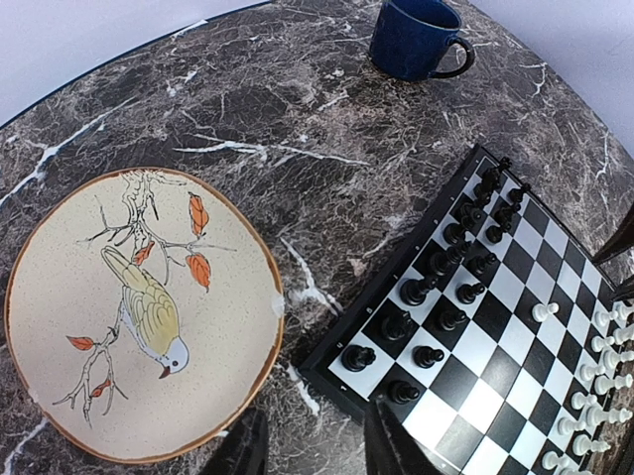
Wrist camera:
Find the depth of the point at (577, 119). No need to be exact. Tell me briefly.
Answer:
Along the camera's viewing axis, the point at (577, 119) is 17 in out.
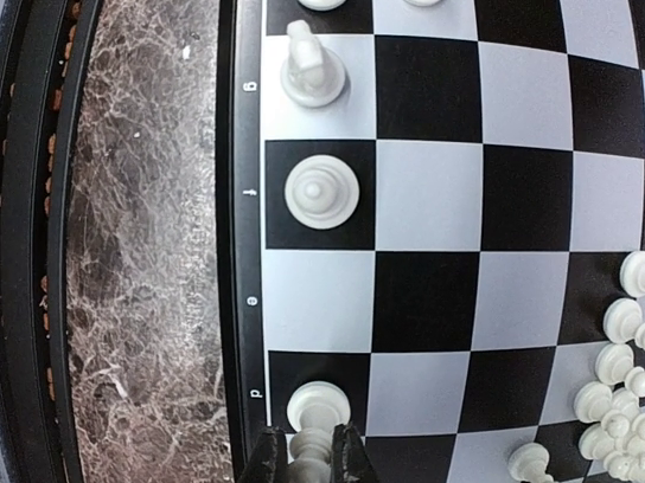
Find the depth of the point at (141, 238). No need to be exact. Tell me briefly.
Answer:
Along the camera's viewing axis, the point at (141, 238) is 5 in out.
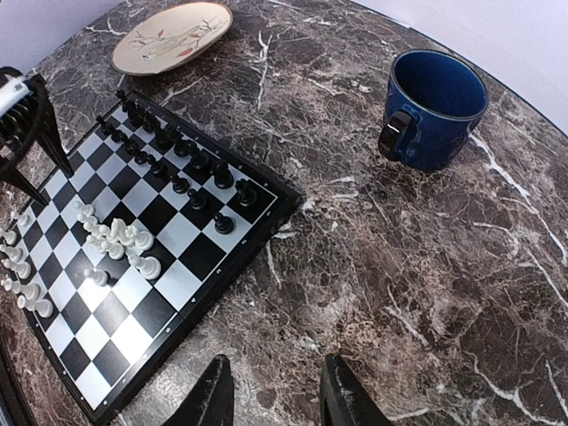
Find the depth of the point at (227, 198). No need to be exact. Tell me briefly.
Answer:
Along the camera's viewing axis, the point at (227, 198) is 10 in out.
